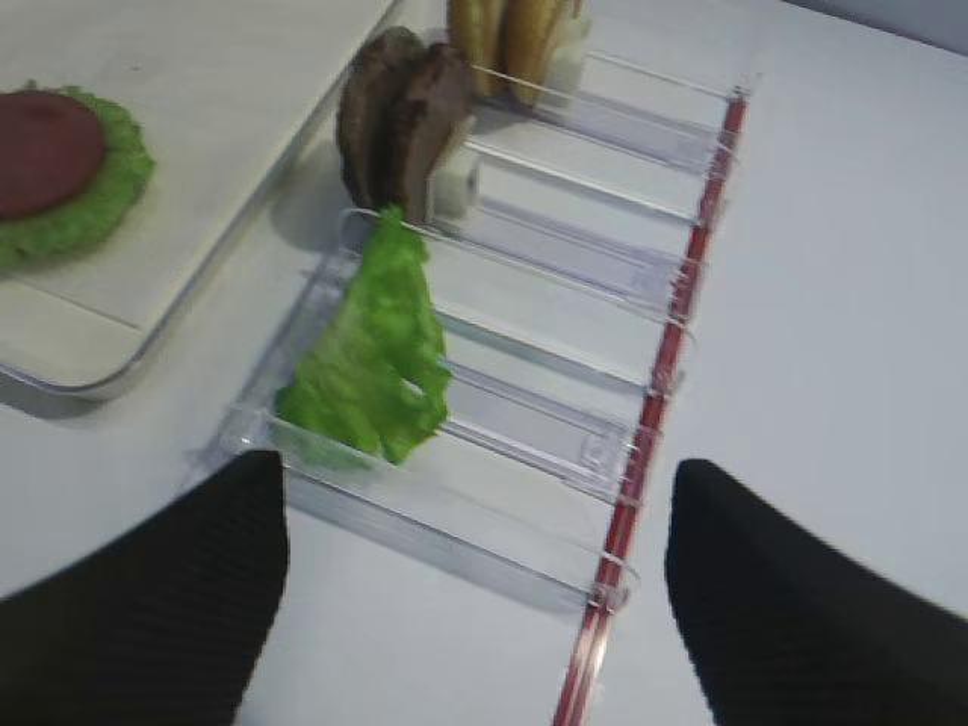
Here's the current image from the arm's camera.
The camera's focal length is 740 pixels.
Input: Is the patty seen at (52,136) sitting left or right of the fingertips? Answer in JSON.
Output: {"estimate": "left"}
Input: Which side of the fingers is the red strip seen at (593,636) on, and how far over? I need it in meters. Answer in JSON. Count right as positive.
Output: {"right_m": 0.045}
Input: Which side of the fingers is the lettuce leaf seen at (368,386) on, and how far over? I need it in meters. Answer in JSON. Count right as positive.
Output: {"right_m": -0.047}
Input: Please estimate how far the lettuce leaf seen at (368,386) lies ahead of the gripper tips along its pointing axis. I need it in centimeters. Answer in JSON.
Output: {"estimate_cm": 16.7}
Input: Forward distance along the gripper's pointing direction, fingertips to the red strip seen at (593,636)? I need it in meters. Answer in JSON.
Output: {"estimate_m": 0.135}
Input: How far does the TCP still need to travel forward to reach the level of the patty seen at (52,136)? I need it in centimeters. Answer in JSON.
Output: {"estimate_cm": 28.8}
